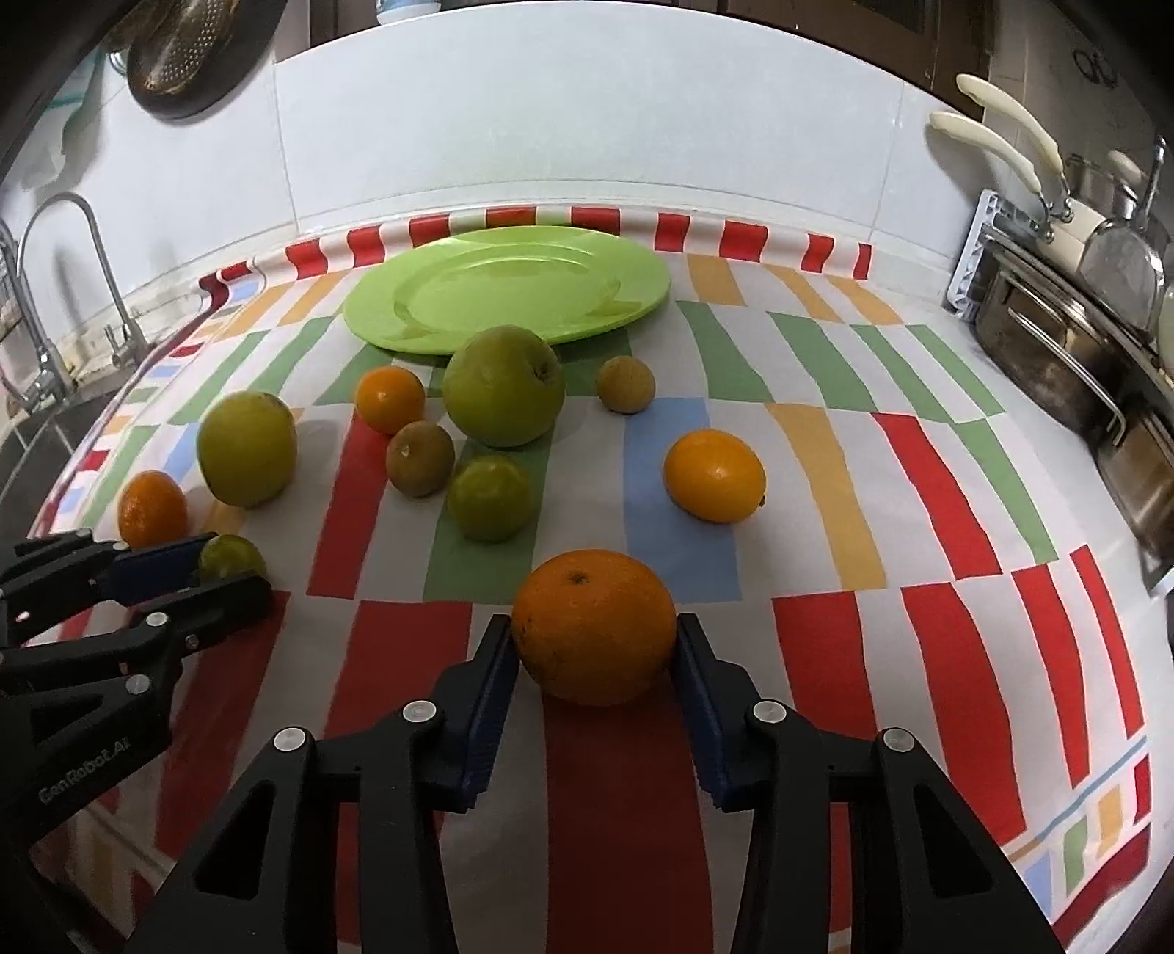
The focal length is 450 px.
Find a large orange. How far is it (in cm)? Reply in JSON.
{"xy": [593, 624], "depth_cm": 9.6}
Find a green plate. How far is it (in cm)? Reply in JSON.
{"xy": [564, 282], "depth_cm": 28.5}
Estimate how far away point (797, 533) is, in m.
0.161
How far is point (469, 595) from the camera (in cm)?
14.1
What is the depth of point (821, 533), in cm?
16.2
